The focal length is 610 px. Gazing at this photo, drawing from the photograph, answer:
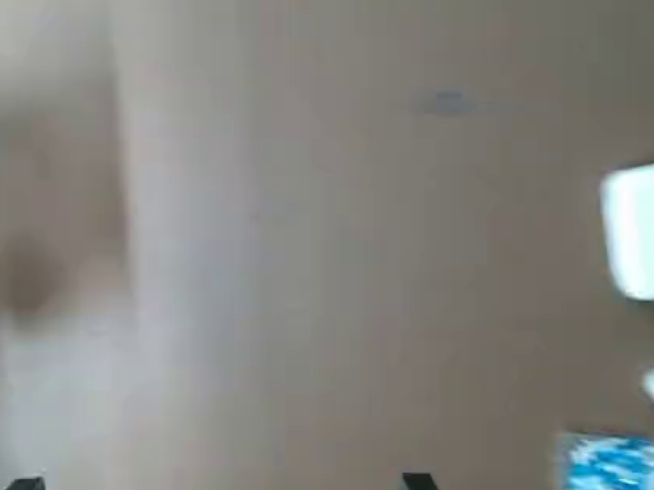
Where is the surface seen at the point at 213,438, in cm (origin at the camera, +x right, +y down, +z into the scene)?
(-12.2, 20.8, 63.9)

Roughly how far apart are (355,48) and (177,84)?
16.9cm

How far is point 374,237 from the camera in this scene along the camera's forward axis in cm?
57.9

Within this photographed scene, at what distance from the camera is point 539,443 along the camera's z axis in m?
0.596

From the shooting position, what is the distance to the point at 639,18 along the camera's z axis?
522 mm

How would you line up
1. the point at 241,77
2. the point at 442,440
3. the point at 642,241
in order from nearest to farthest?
the point at 642,241 → the point at 241,77 → the point at 442,440

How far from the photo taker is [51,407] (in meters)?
0.658

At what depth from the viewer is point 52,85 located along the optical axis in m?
0.588

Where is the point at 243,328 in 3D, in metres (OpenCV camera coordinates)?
(-0.085, 0.085, 0.611)

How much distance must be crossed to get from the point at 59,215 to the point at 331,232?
0.936 feet

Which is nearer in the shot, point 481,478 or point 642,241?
point 642,241

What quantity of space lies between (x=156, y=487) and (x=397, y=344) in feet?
1.048

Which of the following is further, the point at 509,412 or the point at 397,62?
the point at 509,412

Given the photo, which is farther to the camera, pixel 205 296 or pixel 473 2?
pixel 205 296

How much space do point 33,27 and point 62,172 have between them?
0.143m

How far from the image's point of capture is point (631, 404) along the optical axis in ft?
1.900

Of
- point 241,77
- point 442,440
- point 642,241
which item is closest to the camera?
point 642,241

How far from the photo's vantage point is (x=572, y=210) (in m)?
0.554

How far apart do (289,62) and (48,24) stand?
0.800 ft

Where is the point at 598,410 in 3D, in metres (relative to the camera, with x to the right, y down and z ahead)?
(0.248, 0.153, 0.584)

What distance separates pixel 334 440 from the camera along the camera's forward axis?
622 mm

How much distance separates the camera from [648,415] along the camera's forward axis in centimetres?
57.9

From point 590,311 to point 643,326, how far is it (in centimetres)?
4.6
